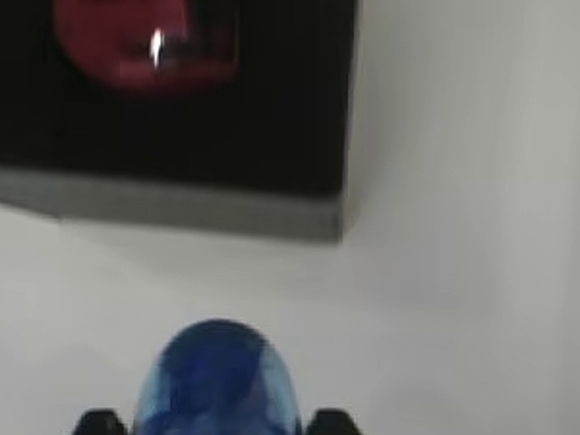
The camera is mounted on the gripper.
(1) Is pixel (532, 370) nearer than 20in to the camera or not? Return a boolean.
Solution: true
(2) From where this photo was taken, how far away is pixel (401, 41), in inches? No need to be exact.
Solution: Maybe 9in.
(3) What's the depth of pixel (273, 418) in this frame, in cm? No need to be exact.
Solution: Close to 11cm.
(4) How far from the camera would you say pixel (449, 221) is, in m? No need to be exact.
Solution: Roughly 0.23m from the viewpoint.
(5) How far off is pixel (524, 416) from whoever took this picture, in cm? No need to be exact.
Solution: Estimated at 22cm.
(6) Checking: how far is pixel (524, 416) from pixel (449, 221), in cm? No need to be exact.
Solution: Looks like 5cm.
